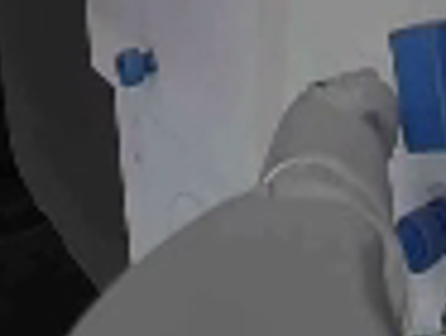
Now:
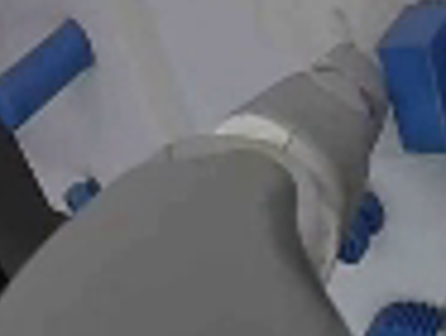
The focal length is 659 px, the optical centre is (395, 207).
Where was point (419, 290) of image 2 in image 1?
out of view
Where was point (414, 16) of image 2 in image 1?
out of view
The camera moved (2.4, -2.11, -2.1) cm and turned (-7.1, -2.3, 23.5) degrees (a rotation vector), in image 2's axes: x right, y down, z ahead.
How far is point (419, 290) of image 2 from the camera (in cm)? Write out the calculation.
Match in image 1: out of view, so can't triangulate
Depth by eye ≈ 18.6 cm
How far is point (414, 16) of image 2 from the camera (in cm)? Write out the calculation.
Match in image 1: out of view, so can't triangulate
Depth by eye ≈ 12.9 cm
